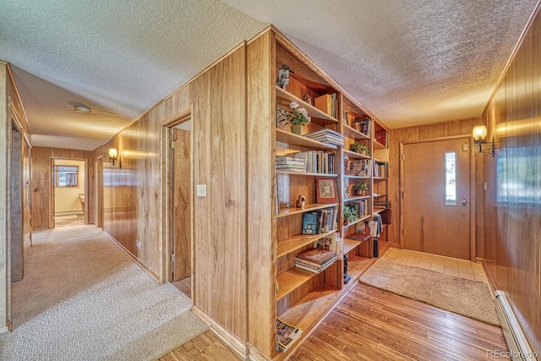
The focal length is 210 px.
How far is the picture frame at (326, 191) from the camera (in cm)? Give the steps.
Edge pixels: (326, 177), (326, 203)
True size ~ 27.3 cm
Apparent size = 203 - 177 = 26 px
Depth = focal length * true size / apparent size = 210 * 27.3 / 26 = 220.5 cm
